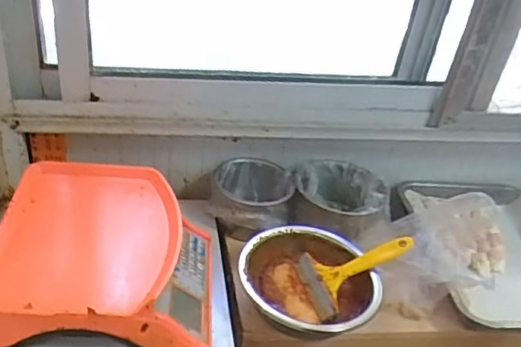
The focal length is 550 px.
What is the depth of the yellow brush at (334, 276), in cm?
79.6
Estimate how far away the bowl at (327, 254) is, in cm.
79.2
